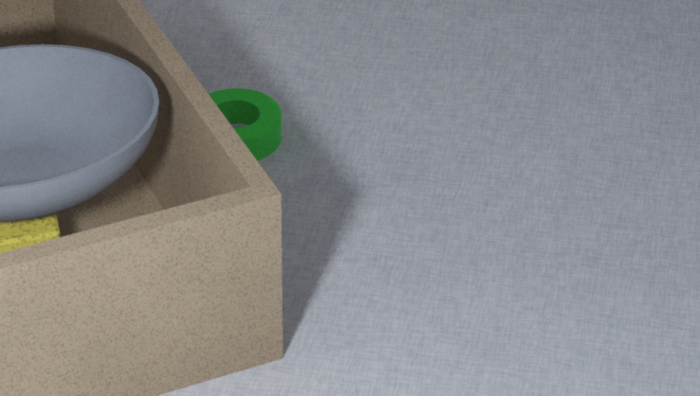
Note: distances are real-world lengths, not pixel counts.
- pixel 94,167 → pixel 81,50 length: 0.14 metres
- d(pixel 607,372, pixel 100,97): 0.34 metres
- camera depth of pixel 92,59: 1.33 metres
